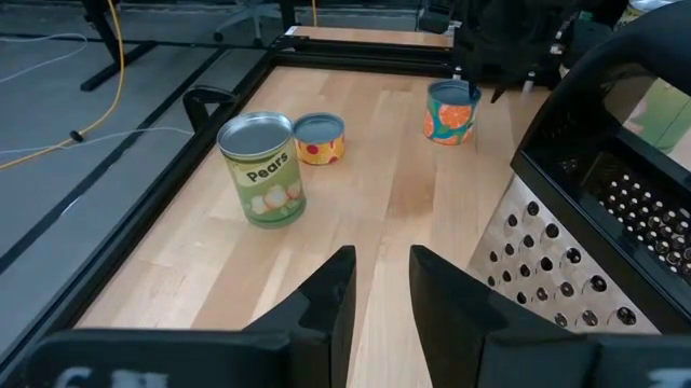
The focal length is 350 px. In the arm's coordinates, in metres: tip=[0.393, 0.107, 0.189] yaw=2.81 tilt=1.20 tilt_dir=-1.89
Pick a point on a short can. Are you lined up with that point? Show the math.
Short can: at (320, 137)
Spot straight below the gripper: below the picture
Offset right in the picture ≈ -0.049 m
Offset up in the picture ≈ 0.284 m
Picture right, in the arm's axes = (cos(yaw), sin(yaw)) = (cos(2.81), sin(2.81)) = (-0.946, 0.326)
Picture up, in the arm's axes = (-sin(yaw), cos(yaw)) = (-0.326, -0.946)
Move = offset right × picture right + offset up × picture up = -0.049 × (-0.946, 0.326) + 0.284 × (-0.326, -0.946) = (-0.046, -0.285) m
Goal = tip + move = (0.393, 0.107) + (-0.046, -0.285) = (0.347, -0.178) m
Length of the move = √((-0.046)² + (-0.285)²) = 0.289 m
Lined up (within 0.02 m)? 0.289 ≥ 0.02, so no
